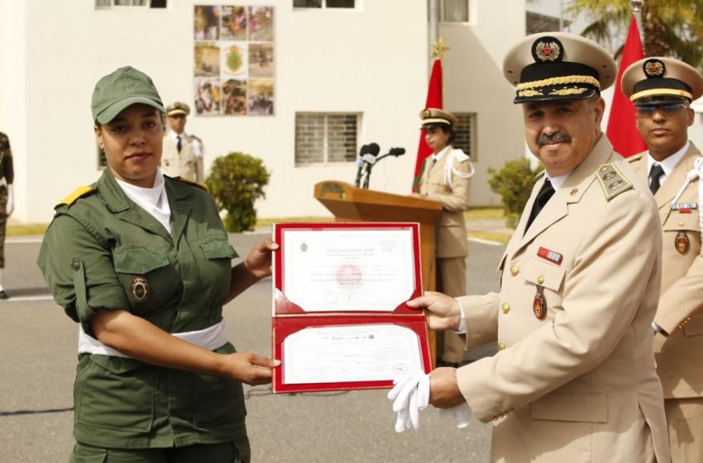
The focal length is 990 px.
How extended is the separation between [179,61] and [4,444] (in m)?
18.0

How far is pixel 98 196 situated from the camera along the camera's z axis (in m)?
3.30

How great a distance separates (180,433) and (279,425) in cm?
336

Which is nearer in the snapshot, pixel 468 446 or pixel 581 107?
pixel 581 107

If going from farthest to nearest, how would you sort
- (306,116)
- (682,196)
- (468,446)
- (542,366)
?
(306,116), (468,446), (682,196), (542,366)

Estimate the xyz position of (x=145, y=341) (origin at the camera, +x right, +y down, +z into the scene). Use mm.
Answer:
(-652, 350, 3135)

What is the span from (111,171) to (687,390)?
2.67 metres

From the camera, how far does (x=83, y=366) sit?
3.33 metres

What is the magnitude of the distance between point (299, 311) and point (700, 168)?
6.93 feet

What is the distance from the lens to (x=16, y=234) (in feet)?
65.5

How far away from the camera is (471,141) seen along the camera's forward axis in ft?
90.6

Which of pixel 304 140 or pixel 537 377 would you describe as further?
pixel 304 140

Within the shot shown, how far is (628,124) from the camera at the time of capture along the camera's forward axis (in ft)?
22.1

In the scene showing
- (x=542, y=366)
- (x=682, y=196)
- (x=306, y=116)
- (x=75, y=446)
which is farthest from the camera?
(x=306, y=116)

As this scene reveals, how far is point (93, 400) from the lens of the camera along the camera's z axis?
129 inches

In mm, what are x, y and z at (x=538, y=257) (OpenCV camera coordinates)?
(571, 80, 3025)

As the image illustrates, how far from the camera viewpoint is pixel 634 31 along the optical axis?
7012 mm

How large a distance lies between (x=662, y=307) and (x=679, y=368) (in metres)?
0.40

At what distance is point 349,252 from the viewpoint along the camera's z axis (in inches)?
143

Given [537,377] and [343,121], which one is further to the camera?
[343,121]

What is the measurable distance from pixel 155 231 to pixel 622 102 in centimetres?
424

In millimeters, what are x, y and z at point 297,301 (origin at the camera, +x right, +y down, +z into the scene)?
(-191, 247, 3488)

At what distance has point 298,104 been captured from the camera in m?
24.1
